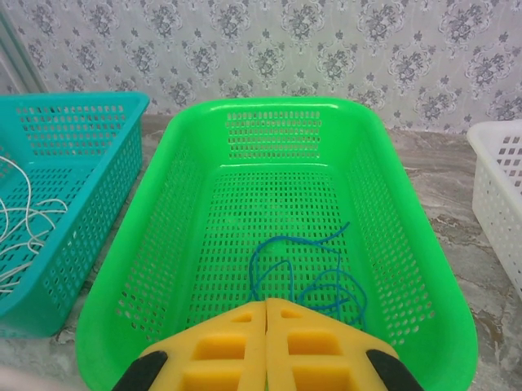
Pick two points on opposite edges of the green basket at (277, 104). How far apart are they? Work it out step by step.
Physical span ≈ 26.1 cm
Edges: (112, 243), (439, 243)
Apparent span = 439 − 112 = 327 px
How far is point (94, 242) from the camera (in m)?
0.350
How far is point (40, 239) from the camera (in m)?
0.393
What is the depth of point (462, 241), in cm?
36.9
